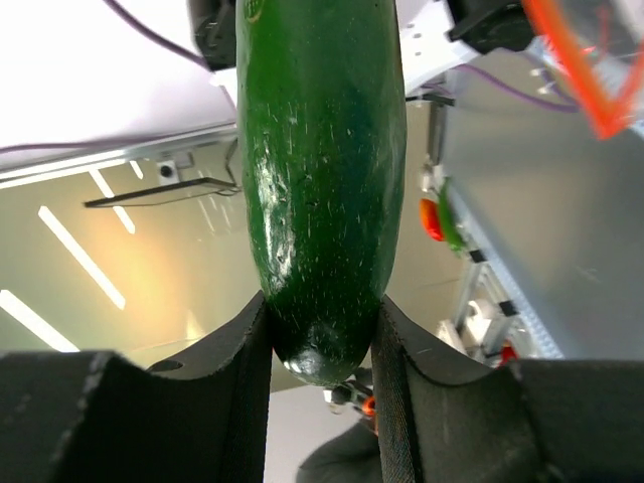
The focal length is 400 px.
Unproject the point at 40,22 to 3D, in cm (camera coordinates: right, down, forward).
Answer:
(-41.3, -31.9, 56.4)

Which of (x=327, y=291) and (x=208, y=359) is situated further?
(x=327, y=291)

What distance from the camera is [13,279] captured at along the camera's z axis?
100.9cm

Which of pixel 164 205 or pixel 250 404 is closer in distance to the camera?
pixel 250 404

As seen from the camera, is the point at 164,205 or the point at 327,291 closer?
the point at 327,291

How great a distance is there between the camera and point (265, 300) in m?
0.121

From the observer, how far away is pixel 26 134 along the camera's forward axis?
773 millimetres

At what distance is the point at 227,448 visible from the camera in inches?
2.70

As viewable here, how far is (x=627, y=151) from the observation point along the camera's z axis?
0.387m

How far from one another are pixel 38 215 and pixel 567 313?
3.542 feet

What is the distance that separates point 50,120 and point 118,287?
478 mm

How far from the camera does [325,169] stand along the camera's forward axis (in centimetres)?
9.9

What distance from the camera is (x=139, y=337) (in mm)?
1188

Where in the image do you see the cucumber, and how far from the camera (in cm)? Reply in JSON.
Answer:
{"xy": [322, 171], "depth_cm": 9.9}

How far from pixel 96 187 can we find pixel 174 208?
0.568ft

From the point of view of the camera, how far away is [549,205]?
51.7 centimetres

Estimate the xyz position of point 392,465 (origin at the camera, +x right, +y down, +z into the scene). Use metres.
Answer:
(0.016, 0.054, 0.094)

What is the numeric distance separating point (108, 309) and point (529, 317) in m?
1.063
